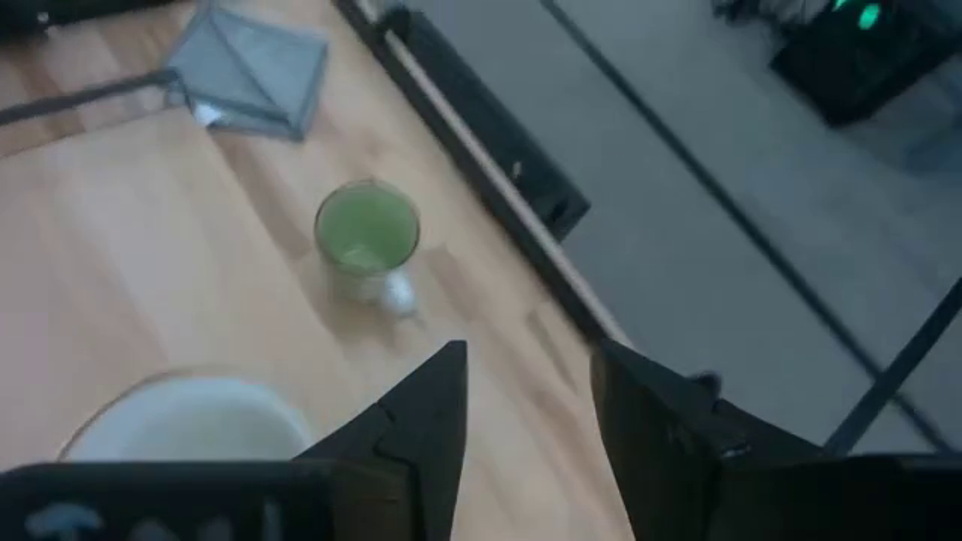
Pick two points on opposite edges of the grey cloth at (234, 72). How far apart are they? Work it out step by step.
Actual size ~ 16.6 cm
Opposite edges: (171, 53), (315, 96)
Size in the image = sqrt((315 - 171)**2 + (96 - 53)**2) = 150 px
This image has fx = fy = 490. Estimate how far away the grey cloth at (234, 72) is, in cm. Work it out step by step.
Distance = focal length * actual size / size in the image = 490 * 16.6 / 150 = 54.2 cm
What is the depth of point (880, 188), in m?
2.243
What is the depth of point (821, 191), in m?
2.123
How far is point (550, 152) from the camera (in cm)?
181.2
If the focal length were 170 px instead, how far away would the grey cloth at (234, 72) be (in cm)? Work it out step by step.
Distance = focal length * actual size / size in the image = 170 * 16.6 / 150 = 18.8 cm
